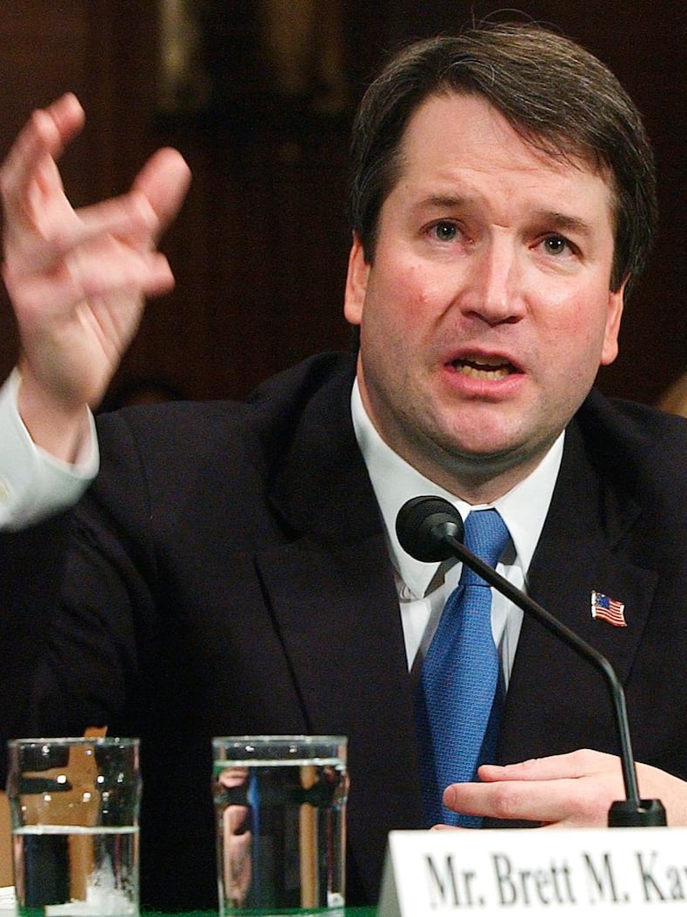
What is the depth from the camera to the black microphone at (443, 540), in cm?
327.3
